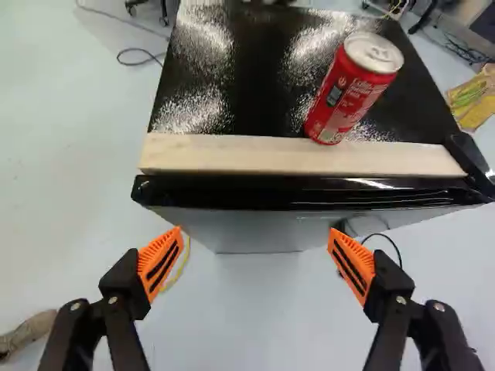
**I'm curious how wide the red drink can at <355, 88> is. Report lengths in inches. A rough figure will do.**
Maybe 2in.

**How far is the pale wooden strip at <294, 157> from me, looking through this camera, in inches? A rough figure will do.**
That's 9in.

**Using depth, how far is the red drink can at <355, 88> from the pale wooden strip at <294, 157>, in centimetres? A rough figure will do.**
I get 9cm.

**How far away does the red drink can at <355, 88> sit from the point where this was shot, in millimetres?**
Close to 166mm.

